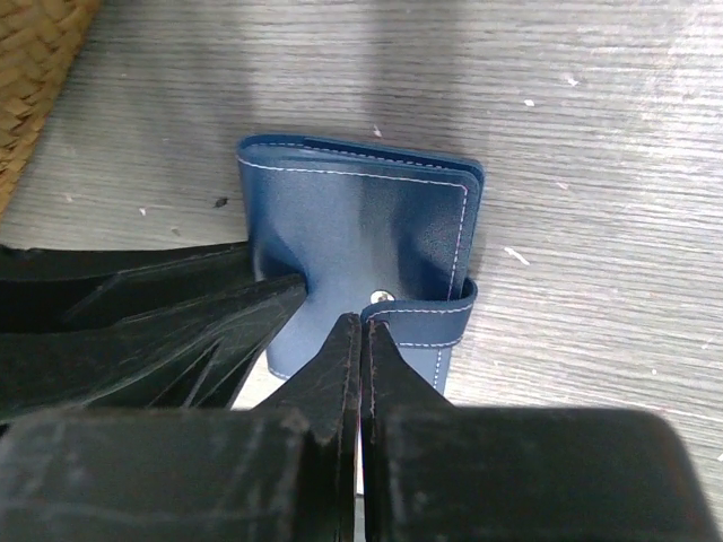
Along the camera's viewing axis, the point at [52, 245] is 22 cm out.
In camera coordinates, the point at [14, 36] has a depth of 12 cm.
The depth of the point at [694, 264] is 15 cm.
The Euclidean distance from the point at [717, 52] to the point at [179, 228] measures 18 cm.
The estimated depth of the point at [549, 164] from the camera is 14 cm.
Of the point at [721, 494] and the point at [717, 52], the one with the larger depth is the point at [721, 494].
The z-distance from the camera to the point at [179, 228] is 20 cm.
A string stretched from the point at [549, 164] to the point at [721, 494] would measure 17 cm.
